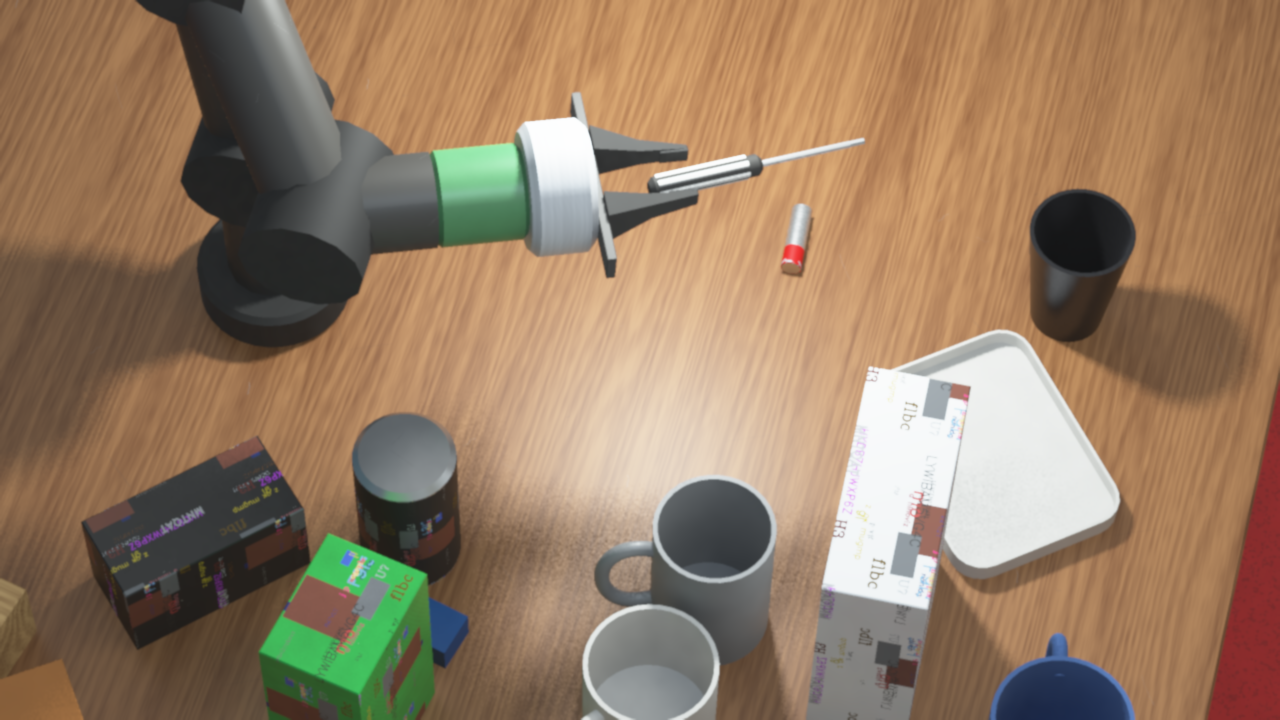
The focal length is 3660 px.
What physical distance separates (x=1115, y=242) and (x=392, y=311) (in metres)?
0.493

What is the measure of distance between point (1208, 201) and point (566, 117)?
45.6 centimetres

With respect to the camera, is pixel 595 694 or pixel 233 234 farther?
pixel 233 234

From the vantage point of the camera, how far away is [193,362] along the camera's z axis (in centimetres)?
248.1

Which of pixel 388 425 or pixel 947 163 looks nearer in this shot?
pixel 388 425

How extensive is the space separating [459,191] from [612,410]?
28.4 centimetres

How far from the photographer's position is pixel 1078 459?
8.031 ft

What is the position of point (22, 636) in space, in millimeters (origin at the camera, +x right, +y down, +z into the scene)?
(-396, 177, 2348)

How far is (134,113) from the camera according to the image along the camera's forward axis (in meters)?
2.591

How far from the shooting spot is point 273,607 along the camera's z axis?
7.814ft

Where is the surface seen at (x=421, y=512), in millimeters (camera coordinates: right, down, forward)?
(-138, 96, 2305)

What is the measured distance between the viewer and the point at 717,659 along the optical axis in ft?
7.469

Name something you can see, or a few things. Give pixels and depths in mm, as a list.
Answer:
- box [886,548]: 2159 mm

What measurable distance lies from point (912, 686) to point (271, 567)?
0.437 m

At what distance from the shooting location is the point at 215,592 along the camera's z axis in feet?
7.742

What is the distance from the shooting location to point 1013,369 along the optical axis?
8.153 ft

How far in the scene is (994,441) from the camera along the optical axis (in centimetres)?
245.4

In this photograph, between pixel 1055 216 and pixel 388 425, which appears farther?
pixel 1055 216
